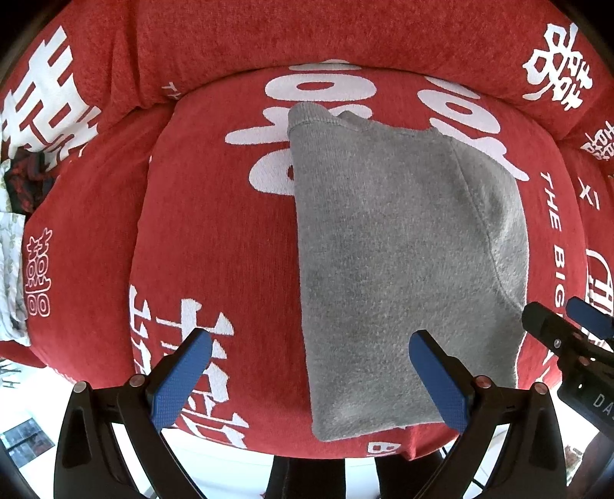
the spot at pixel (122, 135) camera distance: 10.2 inches.
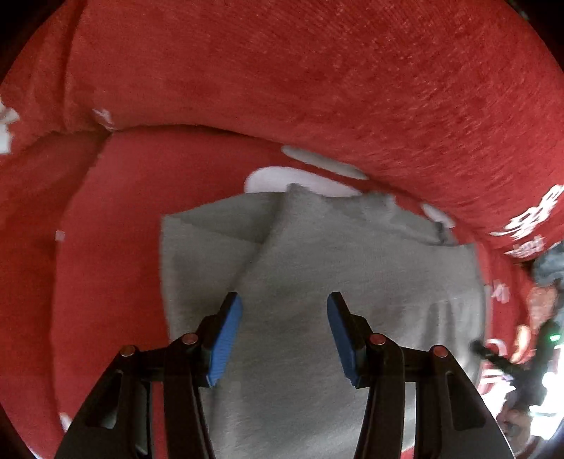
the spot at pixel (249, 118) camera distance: 5.6 inches.
